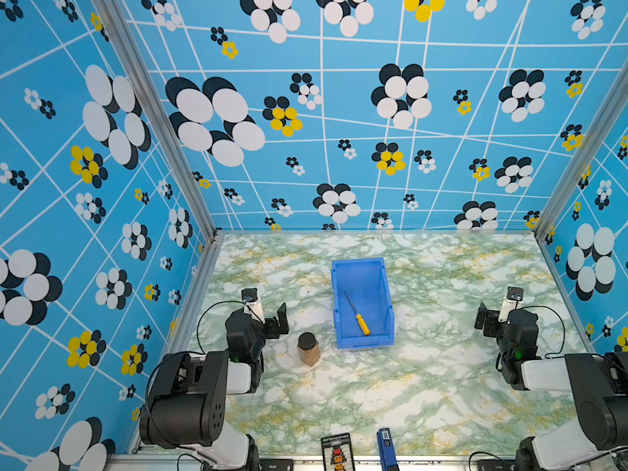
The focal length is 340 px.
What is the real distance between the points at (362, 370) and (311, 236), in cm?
51.2
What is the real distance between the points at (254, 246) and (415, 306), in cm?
58.6
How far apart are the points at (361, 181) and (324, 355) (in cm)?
55.7
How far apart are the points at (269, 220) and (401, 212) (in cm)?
47.0
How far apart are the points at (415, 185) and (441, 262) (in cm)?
26.9
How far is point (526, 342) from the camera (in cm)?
72.8
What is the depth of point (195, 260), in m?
1.193
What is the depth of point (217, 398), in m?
0.485
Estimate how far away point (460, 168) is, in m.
1.074
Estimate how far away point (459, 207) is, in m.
1.191
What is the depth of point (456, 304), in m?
1.039
